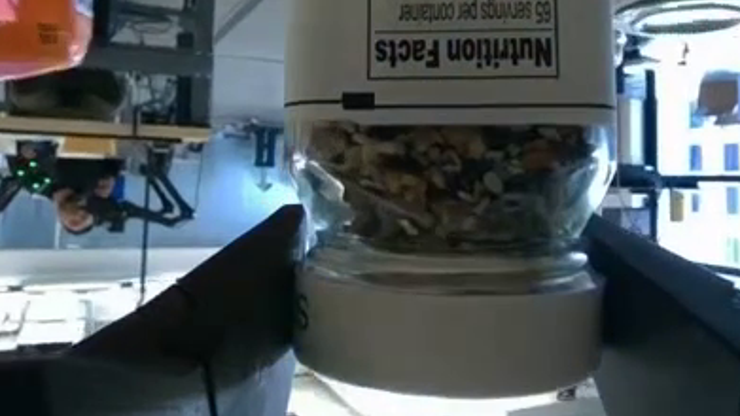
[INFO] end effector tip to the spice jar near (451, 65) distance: 4.4 cm
